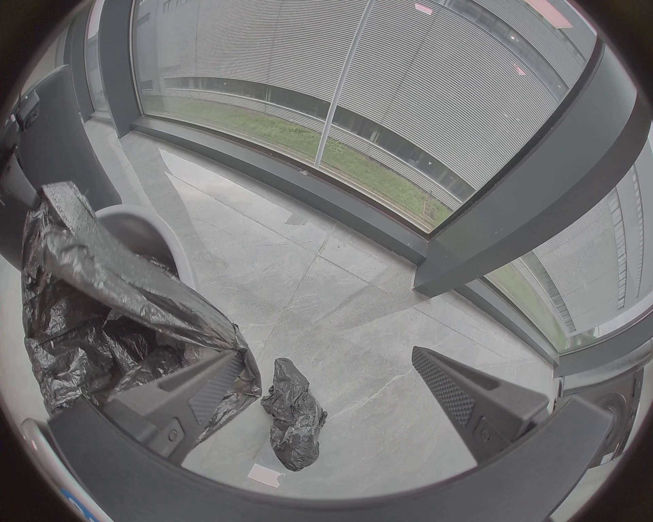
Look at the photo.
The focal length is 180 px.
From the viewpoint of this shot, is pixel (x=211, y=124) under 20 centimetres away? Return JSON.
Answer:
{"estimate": false}
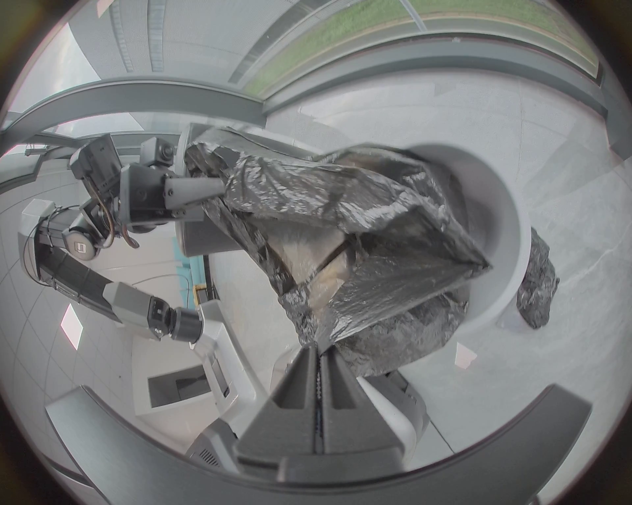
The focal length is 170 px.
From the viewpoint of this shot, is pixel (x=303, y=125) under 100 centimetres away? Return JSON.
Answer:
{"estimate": true}
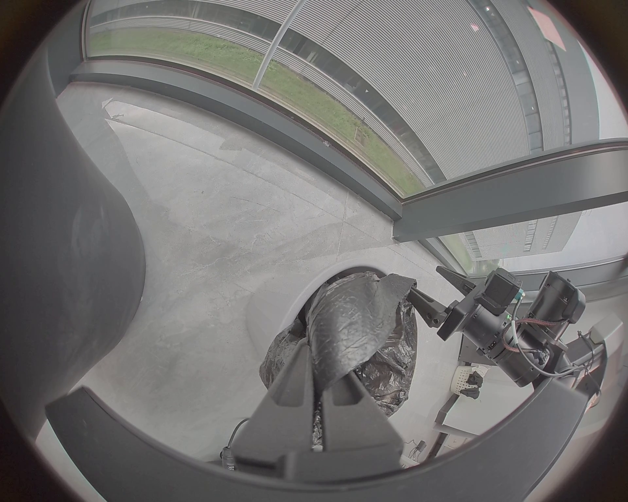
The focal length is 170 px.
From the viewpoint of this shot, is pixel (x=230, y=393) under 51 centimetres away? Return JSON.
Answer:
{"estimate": true}
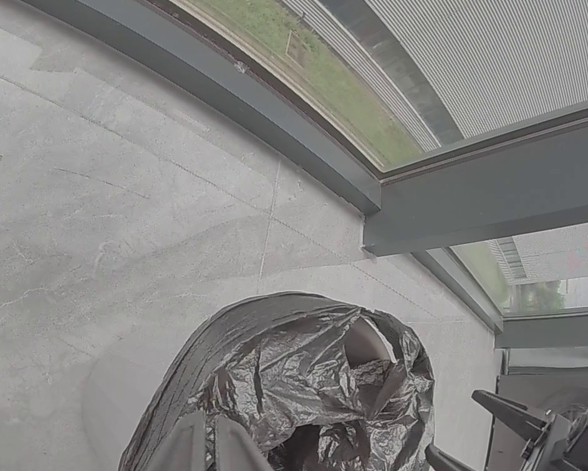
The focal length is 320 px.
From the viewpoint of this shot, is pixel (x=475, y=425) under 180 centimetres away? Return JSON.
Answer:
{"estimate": true}
